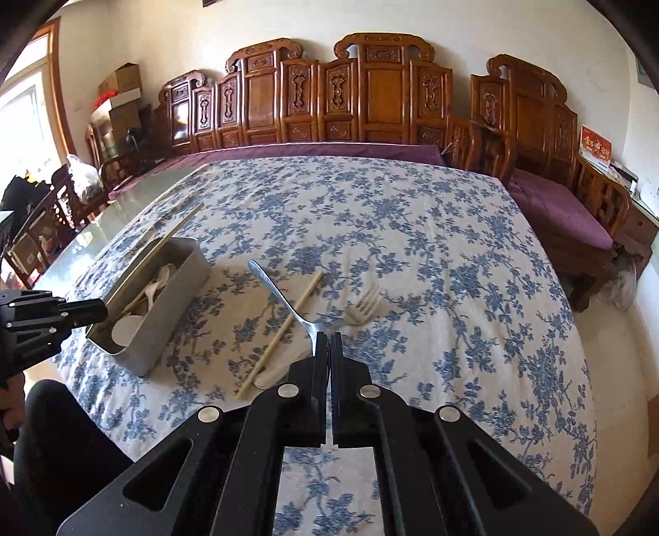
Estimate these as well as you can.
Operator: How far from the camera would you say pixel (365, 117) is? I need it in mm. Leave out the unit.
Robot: 1105
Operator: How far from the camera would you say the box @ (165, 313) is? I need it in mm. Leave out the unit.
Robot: 266
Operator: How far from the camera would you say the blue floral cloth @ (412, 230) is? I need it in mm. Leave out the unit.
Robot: 400
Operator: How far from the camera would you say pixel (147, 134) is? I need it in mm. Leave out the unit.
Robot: 1418
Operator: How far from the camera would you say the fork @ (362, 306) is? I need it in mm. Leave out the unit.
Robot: 296
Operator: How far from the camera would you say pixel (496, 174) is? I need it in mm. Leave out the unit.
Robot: 650
